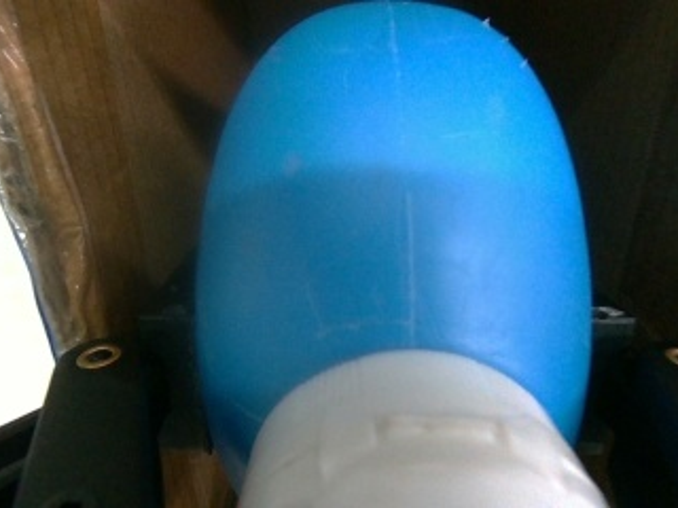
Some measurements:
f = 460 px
Give the 3D distance separating the blue bottle at [399, 212] and the white cap at [409, 454]. Report lengths in m. Answer in JSON.
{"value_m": 0.032}
What's the camera's distance to the spot at pixel [295, 352]? Report lengths in m. Answer in JSON.
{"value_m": 0.068}
How far apart are the spot at pixel [289, 229] and the spot at pixel [295, 352] in real space, point to point? Report lengths in m. Answer in JSON.
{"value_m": 0.018}
Looking at this photo, is the spot at pixel [554, 307] or the white cap at [409, 454] farther from where the picture was taken? Answer in JSON.
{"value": "spot at pixel [554, 307]"}
What distance separates the blue bottle at [399, 212] from the camera? Report lengths in m. Answer in JSON.
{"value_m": 0.066}
Looking at this photo, what's the depth of the spot at pixel [301, 333]? Report lengths in m. Answer in JSON.
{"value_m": 0.068}
Depth estimate for the spot at pixel [289, 229], please. Report lengths in m. Answer in JSON.
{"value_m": 0.069}
